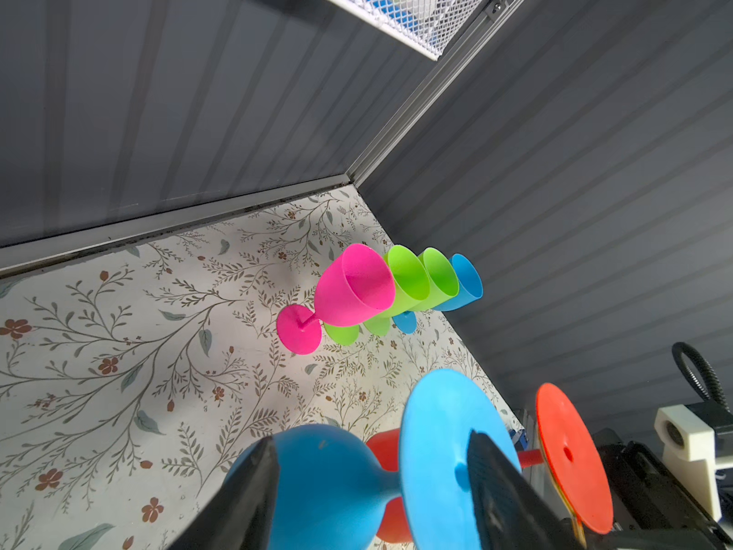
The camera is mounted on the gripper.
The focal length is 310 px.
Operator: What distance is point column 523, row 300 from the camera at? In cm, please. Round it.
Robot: Measured from the camera, point column 523, row 300 is 71 centimetres away.
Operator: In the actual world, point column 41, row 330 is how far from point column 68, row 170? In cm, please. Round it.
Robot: A string stretched from point column 41, row 330 to point column 68, row 170 would measure 14 centimetres.
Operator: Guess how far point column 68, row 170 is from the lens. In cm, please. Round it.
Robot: From the viewpoint of this photo, point column 68, row 170 is 30 centimetres away.
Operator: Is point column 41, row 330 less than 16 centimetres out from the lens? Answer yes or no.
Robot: no
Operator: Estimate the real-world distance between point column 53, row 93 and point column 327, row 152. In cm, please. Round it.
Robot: Point column 53, row 93 and point column 327, row 152 sit about 44 centimetres from each other.
